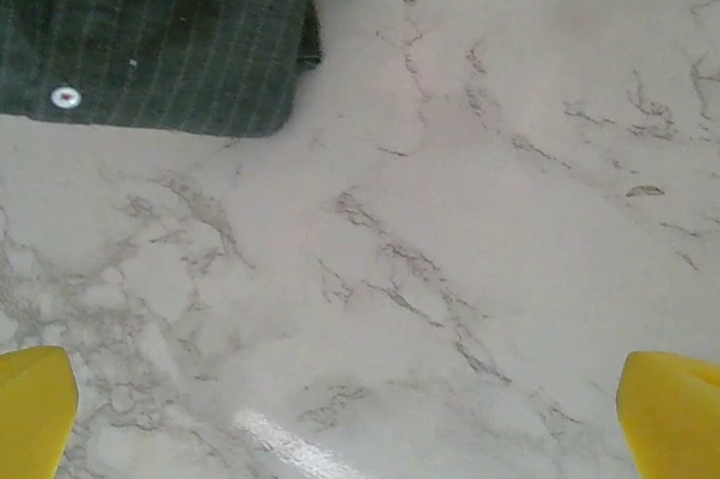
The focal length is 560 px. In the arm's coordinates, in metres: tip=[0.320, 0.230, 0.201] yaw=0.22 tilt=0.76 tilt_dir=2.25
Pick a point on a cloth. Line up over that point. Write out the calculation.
Cloth: pixel (31, 11)
Spot straight below the gripper: (502, 326)
Gap right in the picture ≈ -0.162 m
Gap up in the picture ≈ 0.127 m
Picture right, in the arm's axes = (cos(yaw), sin(yaw)) = (cos(0.22), sin(0.22)) = (0.976, 0.218)
Picture up, in the arm's axes = (-sin(yaw), cos(yaw)) = (-0.218, 0.976)
Move = gap right × picture right + gap up × picture up = -0.162 × (0.976, 0.218) + 0.127 × (-0.218, 0.976) = (-0.186, 0.089) m
Target = tip + move = (0.320, 0.230) + (-0.186, 0.089) = (0.134, 0.319) m
Length of the move = √((-0.186)² + 0.089²) = 0.206 m
Lined up to begin with (within 0.02 m)? 0.206 ≥ 0.02, so no
